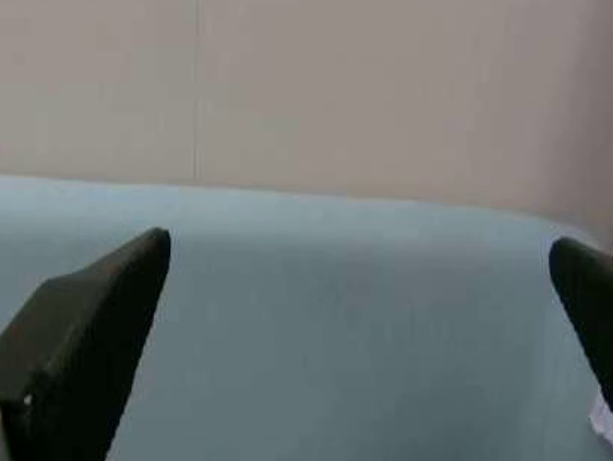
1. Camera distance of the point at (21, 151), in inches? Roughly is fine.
Around 24 in.
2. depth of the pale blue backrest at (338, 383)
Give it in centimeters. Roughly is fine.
I'd estimate 72 cm.
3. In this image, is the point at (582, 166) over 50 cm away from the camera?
Yes.
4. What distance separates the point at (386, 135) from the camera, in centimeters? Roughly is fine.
Roughly 70 cm from the viewpoint.
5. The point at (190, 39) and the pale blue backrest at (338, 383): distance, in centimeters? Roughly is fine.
I get 41 cm.
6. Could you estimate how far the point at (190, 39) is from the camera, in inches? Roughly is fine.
Maybe 25 in.
